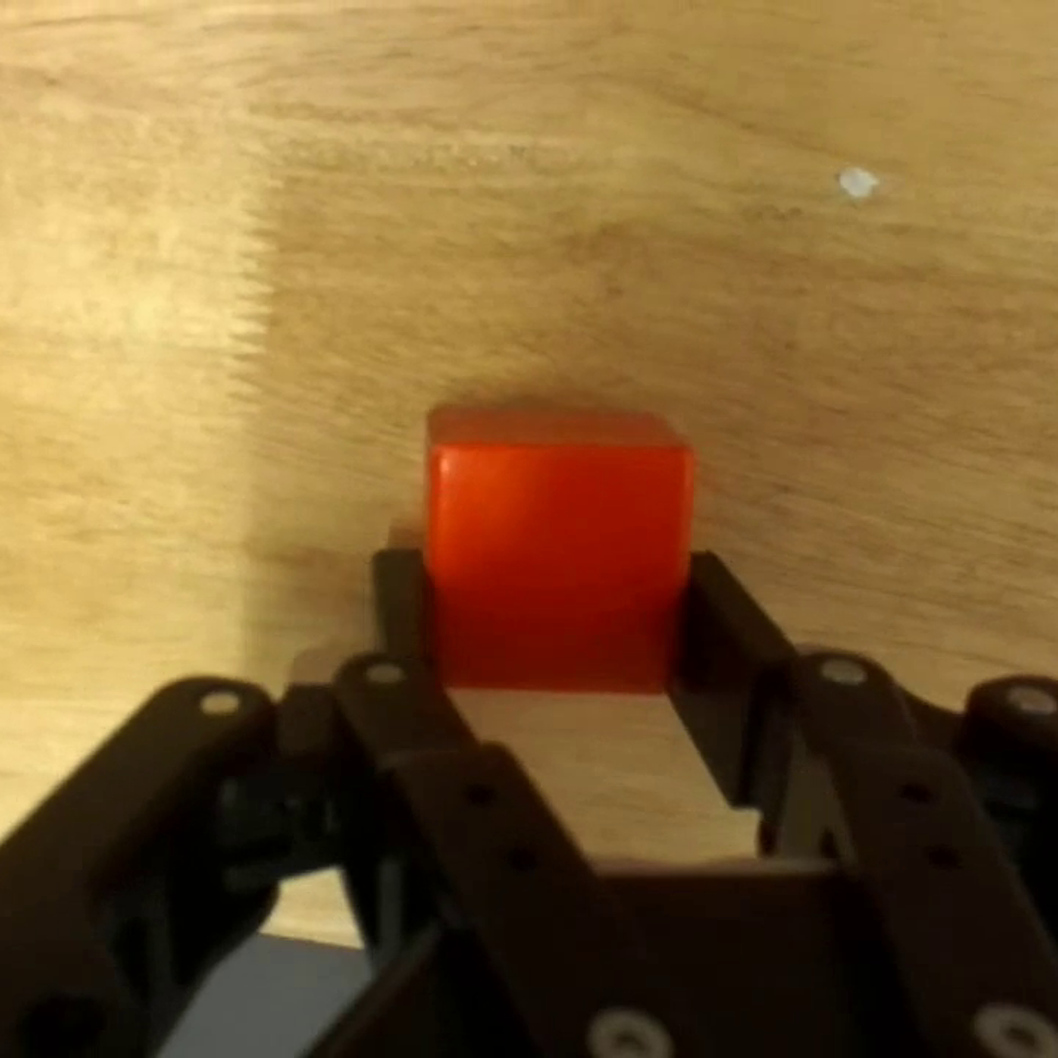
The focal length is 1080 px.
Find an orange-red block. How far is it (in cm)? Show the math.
Location: (557, 545)
Edges: (425, 546), (688, 555)
Apparent size = √((688 - 425)² + (555 - 546)²) = 263 px
True size ≈ 3.7 cm
Distance from the camera = focal length · true size / apparent size = 1080 · 3.7 / 263 = 15.2 cm
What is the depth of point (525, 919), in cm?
7.9
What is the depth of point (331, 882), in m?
0.20
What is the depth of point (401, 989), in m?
0.08
